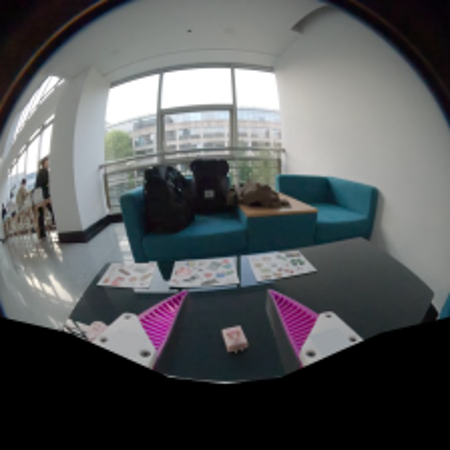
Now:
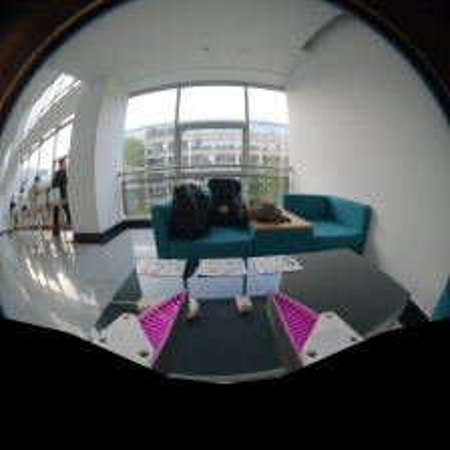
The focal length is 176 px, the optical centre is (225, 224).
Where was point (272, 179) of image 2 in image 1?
[263, 162]
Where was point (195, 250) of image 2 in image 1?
[176, 245]
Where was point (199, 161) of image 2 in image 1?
[184, 146]
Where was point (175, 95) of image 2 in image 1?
[157, 81]
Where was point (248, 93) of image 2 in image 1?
[234, 74]
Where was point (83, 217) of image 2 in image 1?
[65, 216]
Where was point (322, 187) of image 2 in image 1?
[319, 169]
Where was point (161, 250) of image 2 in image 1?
[135, 247]
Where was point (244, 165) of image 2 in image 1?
[232, 148]
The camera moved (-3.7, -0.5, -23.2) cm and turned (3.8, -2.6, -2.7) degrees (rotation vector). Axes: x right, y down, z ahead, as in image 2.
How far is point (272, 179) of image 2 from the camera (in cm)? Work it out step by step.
In image 1: (263, 162)
Lens distortion: small
With the camera's turn undone = (263, 162) rotated by (-3.8, 2.6, 2.7) degrees = (273, 176)
Shift in y = 176 - 179 = -3 px, too small to triangulate
Depth by eye ~ 306.3 cm
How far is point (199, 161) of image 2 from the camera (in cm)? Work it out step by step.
In image 1: (184, 146)
Lens distortion: too large to triangulate
Depth by eye ~ 307.4 cm
